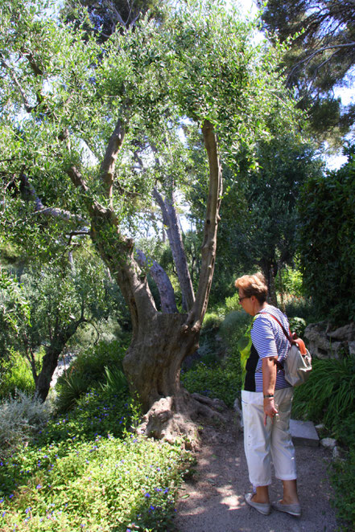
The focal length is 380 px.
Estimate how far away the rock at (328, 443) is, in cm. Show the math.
Opposite edges: (320, 443), (336, 443)
Physical size ≈ 16.5 cm
Size in the image = 336 - 320 = 16 px
Depth = focal length · physical size / size in the image = 380 · 16.5 / 16 = 391.9 cm
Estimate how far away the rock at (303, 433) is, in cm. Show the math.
Opposite edges: (290, 432), (317, 432)
Physical size ≈ 29.1 cm
Size in the image = 317 - 290 = 27 px
Depth = focal length · physical size / size in the image = 380 · 29.1 / 27 = 409.6 cm
